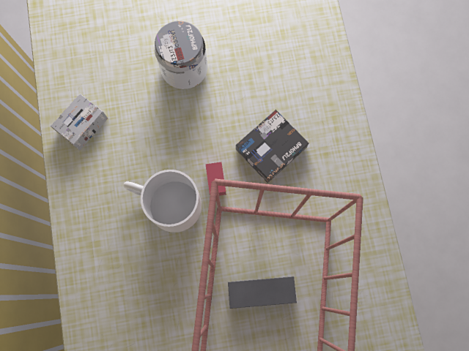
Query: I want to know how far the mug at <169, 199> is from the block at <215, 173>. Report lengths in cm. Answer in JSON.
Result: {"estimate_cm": 9}
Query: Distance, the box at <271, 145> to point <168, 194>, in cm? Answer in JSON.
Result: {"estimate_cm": 18}
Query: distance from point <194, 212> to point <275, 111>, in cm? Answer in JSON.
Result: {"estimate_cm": 21}
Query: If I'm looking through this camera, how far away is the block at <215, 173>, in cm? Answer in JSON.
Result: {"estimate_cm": 82}
